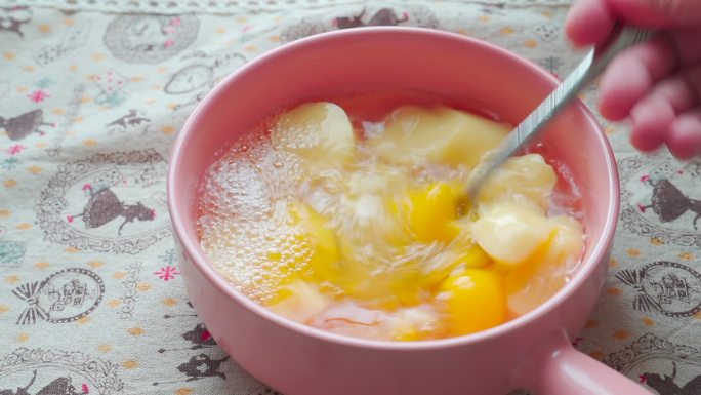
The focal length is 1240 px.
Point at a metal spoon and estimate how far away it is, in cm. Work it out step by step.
Location: (554, 104)
Opposite edges: (466, 188), (638, 28)
Apparent span = sqrt((638 - 466)^2 + (188 - 28)^2) = 235 px
Actual span ≈ 8.4 cm
Distance = focal length * actual span / apparent span = 1240 * 8.4 / 235 = 44.3 cm
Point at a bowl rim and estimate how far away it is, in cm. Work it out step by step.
Location: (375, 344)
Opposite edges: (166, 187), (615, 218)
Apparent span = sqrt((615 - 166)^2 + (218 - 187)^2) = 450 px
Actual span ≈ 14.5 cm
Distance = focal length * actual span / apparent span = 1240 * 14.5 / 450 = 40.0 cm
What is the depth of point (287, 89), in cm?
48.7
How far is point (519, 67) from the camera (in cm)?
47.3
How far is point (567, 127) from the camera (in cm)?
46.3
